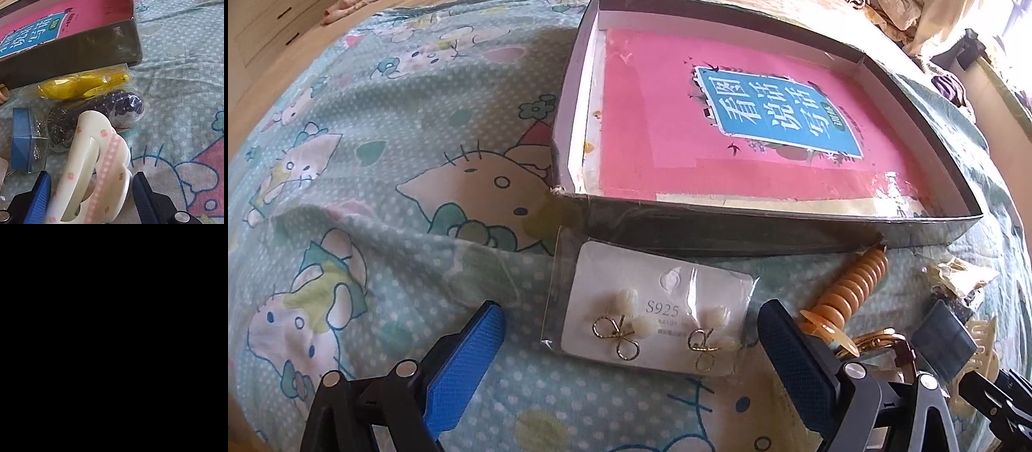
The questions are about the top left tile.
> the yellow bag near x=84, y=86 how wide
To grasp the yellow bag near x=84, y=86, the gripper must open about 18 mm.
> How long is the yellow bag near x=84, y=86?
Tip to tip, the yellow bag near x=84, y=86 measures about 65 mm.
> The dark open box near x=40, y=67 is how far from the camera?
From where the picture was taken, the dark open box near x=40, y=67 is about 178 mm away.
